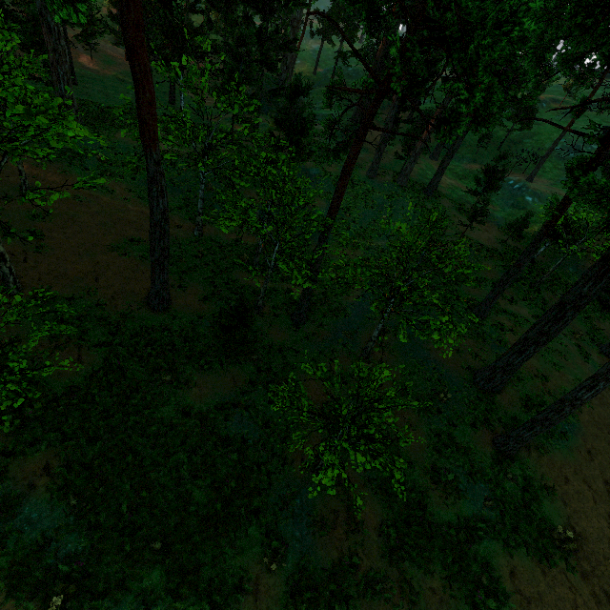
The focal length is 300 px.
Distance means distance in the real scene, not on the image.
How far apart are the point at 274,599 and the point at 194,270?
1496 centimetres

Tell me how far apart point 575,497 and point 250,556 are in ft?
42.5

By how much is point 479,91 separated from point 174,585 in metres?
16.3

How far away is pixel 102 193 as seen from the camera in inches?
786

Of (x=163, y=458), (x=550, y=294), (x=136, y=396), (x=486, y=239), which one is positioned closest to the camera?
(x=163, y=458)

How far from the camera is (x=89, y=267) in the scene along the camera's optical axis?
50.0 feet

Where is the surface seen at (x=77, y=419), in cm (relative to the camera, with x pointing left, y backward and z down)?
(759, -1018, 383)

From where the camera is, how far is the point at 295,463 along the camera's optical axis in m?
11.1

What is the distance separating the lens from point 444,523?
34.5ft

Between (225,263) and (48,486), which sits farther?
(225,263)

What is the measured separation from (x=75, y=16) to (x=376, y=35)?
5274 centimetres

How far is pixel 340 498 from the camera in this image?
10.5 meters

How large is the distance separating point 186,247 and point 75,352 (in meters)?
9.29

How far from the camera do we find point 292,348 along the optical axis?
15.7 meters

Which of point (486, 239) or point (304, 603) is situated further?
point (486, 239)

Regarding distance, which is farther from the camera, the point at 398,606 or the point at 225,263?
the point at 225,263

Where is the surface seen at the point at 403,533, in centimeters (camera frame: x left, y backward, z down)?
(-327, -1012, 758)

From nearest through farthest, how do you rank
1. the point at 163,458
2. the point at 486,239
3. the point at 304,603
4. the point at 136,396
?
the point at 304,603 → the point at 163,458 → the point at 136,396 → the point at 486,239

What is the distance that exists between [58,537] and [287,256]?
1915 cm

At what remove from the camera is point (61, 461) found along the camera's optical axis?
925 cm

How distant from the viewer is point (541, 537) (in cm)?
1084

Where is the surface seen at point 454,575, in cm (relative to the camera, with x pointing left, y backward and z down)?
(-470, -960, 851)

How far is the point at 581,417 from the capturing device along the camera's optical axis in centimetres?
1498
